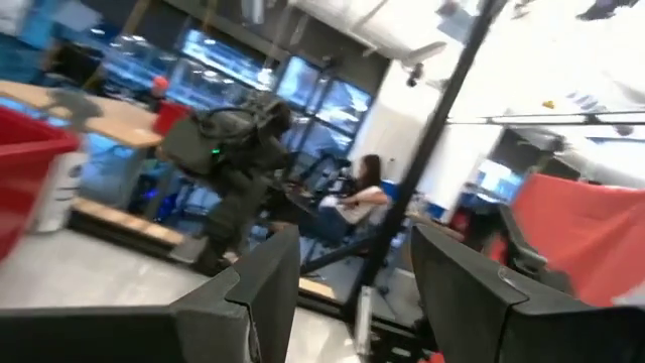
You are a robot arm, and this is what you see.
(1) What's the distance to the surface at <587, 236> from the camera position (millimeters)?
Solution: 2254 millimeters
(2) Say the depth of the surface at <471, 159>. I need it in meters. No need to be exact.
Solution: 4.57 meters
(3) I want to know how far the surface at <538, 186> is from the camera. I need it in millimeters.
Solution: 2778 millimeters
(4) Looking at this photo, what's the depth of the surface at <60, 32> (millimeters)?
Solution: 3601 millimeters
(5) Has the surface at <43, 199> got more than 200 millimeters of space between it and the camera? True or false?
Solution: True
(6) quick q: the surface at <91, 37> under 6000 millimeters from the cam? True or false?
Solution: True
